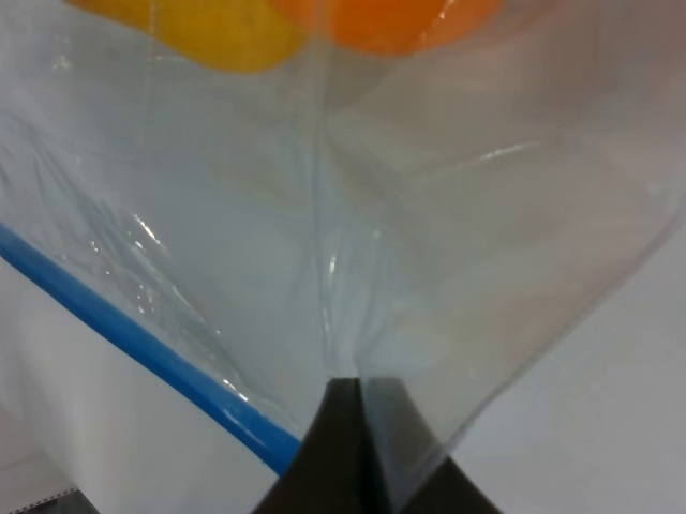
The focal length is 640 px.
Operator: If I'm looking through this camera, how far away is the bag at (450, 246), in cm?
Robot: The camera is 17.9 cm from the bag at (450, 246).
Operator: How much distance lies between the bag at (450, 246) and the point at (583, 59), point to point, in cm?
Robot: My estimate is 5.9 cm.
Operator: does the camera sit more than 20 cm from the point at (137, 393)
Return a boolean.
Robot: true
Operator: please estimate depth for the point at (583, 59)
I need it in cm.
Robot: Its depth is about 14.1 cm.
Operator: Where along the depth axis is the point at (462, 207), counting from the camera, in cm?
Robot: I'd estimate 17.4 cm.
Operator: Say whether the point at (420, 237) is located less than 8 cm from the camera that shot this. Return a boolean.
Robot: false
